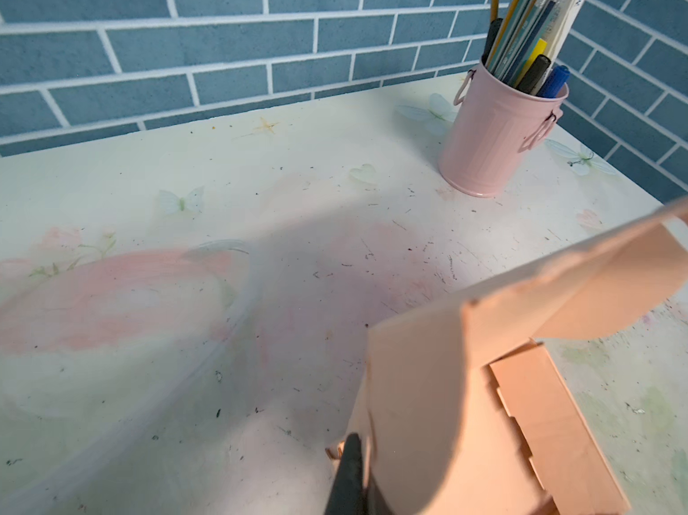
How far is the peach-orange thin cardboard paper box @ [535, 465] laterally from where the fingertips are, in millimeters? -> right 125mm
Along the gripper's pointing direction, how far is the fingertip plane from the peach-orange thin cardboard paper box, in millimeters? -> 70mm
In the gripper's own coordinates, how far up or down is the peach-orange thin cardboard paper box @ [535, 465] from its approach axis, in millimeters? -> down 122mm
